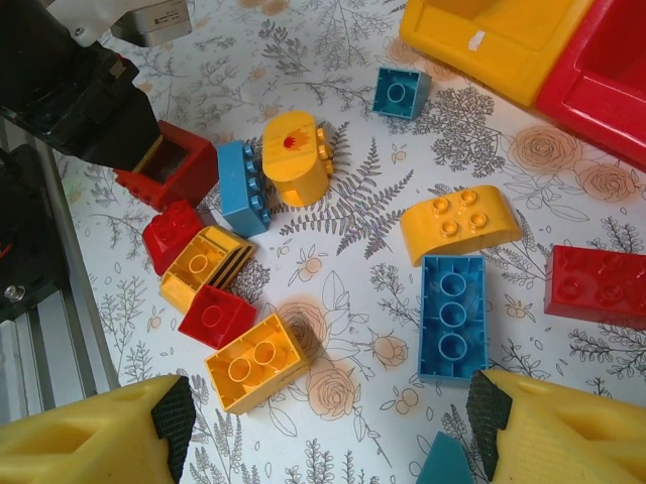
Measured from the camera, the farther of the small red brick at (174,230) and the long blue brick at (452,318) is the small red brick.
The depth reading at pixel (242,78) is 370 millimeters.
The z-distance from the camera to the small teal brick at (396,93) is 283 millimeters.
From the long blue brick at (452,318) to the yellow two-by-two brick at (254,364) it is 107 millimeters.
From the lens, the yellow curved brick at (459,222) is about 220 millimeters away.
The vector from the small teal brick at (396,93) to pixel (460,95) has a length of 49 millimeters.
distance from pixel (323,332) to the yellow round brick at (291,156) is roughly 115 millimeters
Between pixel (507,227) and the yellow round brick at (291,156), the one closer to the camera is pixel (507,227).
